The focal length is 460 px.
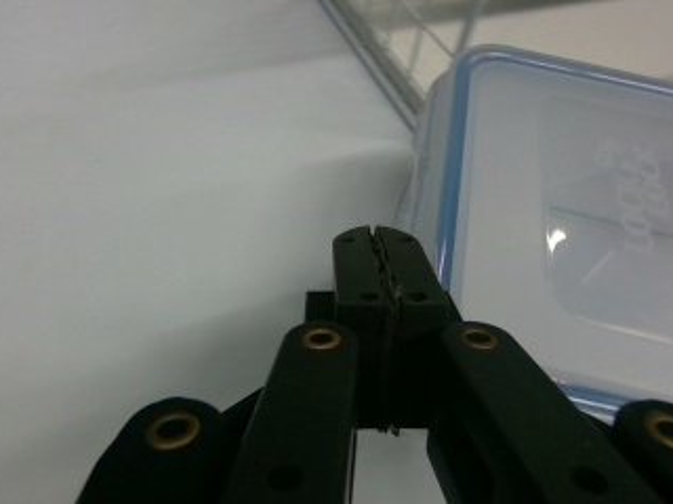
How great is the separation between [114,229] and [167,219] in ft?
0.067

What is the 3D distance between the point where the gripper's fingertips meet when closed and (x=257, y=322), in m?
0.068

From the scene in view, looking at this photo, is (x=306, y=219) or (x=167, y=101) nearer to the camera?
(x=306, y=219)

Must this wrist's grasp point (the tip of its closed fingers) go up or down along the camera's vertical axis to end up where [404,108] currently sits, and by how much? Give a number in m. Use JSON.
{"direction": "up", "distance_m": 0.075}

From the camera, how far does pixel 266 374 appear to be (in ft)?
0.502

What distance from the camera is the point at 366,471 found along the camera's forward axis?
0.457ft

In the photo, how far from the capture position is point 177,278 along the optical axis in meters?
0.170

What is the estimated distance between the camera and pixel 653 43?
27.5cm

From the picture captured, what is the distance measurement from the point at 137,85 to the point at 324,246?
0.135 metres

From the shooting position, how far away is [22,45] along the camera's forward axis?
0.790 ft

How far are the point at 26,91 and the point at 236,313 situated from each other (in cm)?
16.4

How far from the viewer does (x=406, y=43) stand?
9.77 inches

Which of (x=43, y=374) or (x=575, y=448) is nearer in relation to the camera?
(x=575, y=448)

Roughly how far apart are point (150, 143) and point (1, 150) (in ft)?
0.209

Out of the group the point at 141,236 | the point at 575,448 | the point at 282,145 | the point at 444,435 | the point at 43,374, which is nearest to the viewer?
the point at 575,448

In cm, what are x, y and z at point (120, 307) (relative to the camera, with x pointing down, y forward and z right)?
(2.0, 16.2, -7.7)

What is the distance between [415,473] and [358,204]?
107 millimetres

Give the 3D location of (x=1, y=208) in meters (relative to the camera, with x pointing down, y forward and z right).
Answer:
(-0.017, 0.181, -0.135)

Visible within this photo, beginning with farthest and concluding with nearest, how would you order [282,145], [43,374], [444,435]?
[282,145]
[43,374]
[444,435]

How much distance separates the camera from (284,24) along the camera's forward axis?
272 millimetres

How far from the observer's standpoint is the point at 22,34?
0.805ft

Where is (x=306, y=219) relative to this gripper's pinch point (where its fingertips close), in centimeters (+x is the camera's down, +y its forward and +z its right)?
(-1.6, 8.0, -2.1)

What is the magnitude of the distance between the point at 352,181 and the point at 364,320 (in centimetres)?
13.5

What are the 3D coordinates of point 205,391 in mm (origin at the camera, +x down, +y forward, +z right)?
(46, 148, -43)

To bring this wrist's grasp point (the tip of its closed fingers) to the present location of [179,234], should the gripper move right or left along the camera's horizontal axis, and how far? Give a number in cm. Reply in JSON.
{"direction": "left", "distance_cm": 7.1}

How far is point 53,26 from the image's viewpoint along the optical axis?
9.91 inches

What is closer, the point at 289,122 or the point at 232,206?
the point at 232,206
